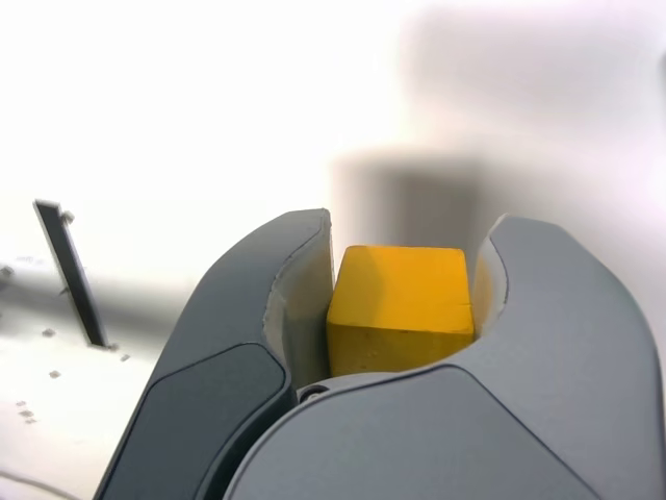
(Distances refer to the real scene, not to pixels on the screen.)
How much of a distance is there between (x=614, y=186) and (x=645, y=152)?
0.019m

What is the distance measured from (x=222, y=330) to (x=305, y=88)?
158mm

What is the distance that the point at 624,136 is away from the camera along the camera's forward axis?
0.186 metres

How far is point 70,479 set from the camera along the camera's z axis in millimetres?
561

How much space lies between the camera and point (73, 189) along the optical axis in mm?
268

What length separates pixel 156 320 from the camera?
0.327m

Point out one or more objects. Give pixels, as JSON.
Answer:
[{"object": "yellow cube", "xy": [401, 306]}]

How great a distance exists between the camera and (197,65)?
207 mm

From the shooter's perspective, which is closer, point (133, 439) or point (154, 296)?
point (133, 439)

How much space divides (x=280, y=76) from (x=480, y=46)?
94 millimetres

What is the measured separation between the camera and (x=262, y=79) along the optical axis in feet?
0.672

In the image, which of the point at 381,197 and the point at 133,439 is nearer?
the point at 133,439

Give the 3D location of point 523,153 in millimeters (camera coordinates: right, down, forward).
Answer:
(96, -48, 200)

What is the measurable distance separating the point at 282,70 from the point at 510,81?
4.24 inches

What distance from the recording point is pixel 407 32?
0.181 metres

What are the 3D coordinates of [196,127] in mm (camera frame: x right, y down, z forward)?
(-75, -69, 227)

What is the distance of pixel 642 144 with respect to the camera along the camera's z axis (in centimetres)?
18.7

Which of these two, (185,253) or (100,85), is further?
(185,253)
